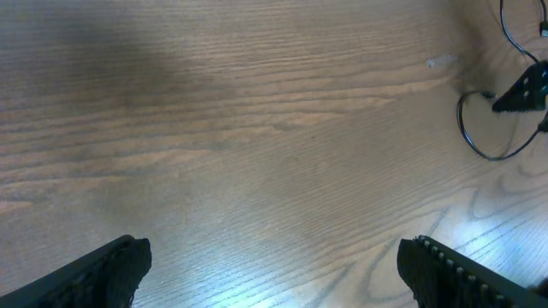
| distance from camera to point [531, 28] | 61.7 centimeters |
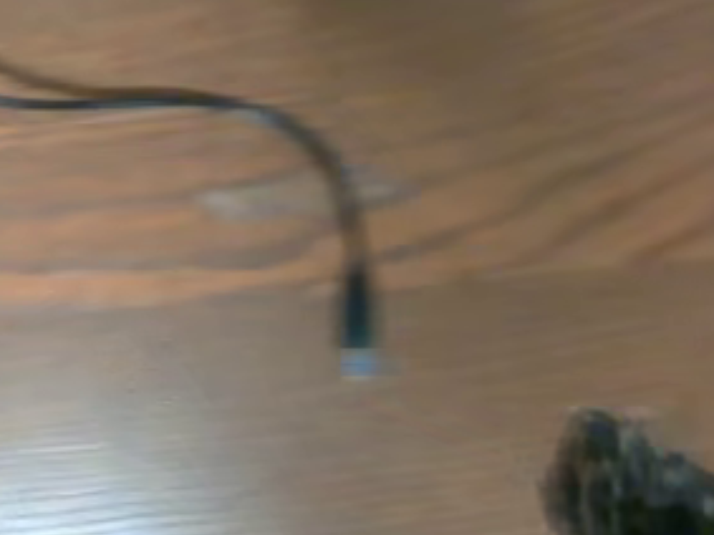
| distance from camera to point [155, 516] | 34.6 centimeters |
